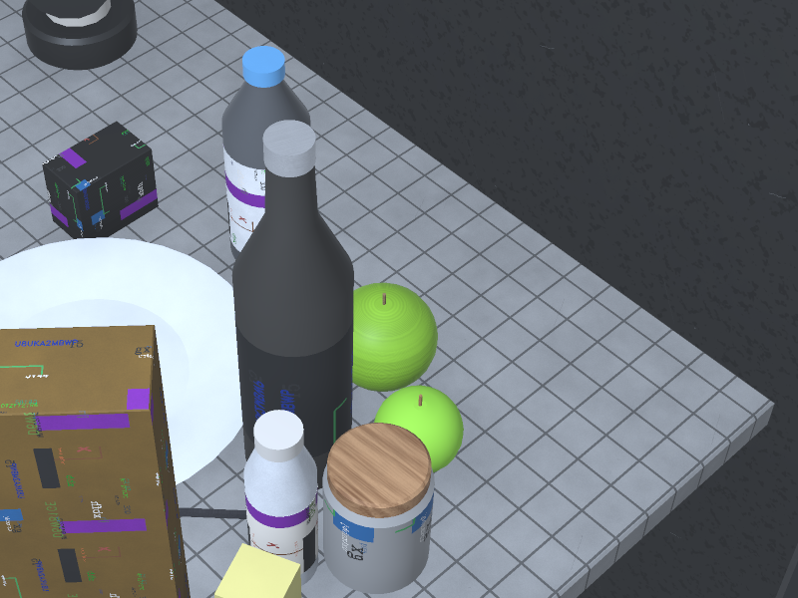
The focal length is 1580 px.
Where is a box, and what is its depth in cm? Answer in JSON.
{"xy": [101, 183], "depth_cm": 120.9}
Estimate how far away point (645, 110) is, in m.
1.309
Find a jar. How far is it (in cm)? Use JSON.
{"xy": [377, 507], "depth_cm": 96.9}
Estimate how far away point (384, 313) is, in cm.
111.3
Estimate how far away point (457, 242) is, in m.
1.262
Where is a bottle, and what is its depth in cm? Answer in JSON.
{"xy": [294, 303], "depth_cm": 95.4}
